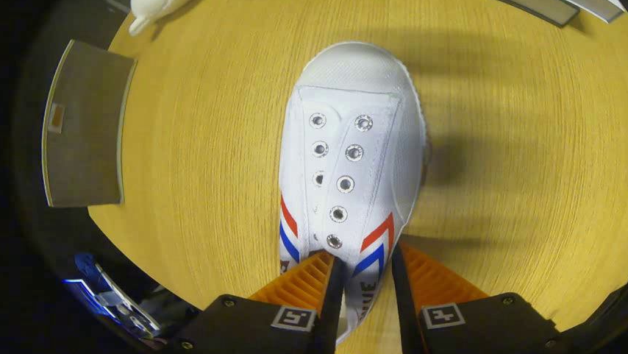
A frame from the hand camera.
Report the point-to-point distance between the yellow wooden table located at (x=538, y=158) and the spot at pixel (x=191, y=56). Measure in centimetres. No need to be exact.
39 centimetres
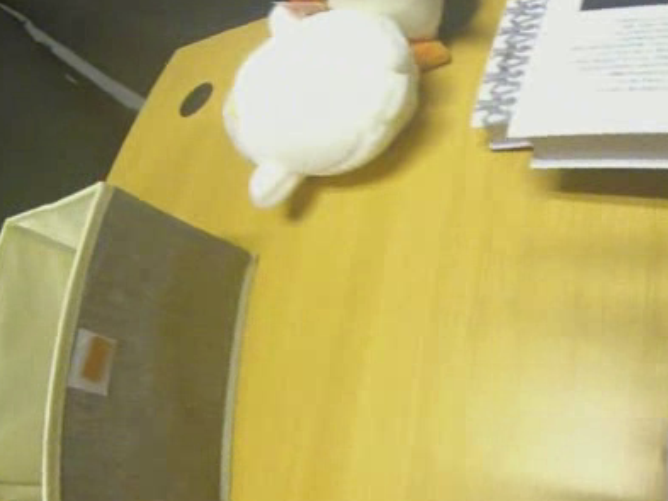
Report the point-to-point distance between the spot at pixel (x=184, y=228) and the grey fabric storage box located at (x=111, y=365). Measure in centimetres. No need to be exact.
14 centimetres
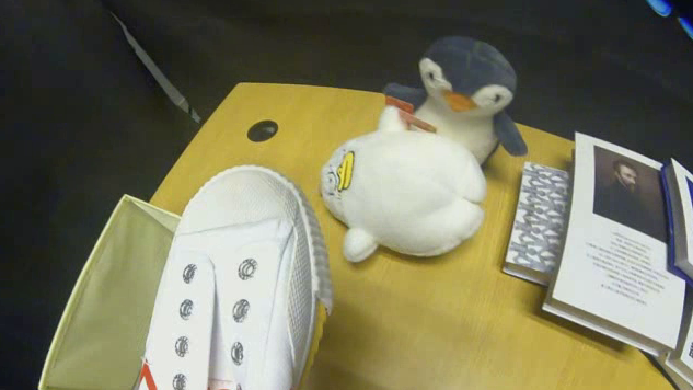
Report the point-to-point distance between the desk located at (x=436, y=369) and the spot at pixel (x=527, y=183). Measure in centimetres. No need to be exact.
29 centimetres
